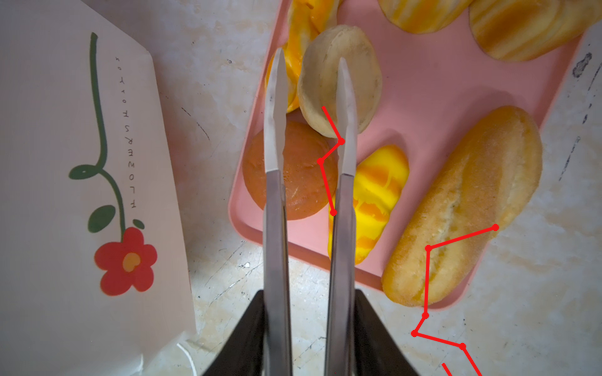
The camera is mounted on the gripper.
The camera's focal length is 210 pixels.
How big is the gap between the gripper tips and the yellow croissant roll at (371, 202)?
12.1 centimeters.
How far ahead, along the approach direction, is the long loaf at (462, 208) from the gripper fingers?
8.4 centimeters.
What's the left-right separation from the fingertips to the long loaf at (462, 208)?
Right 13.3 centimeters.
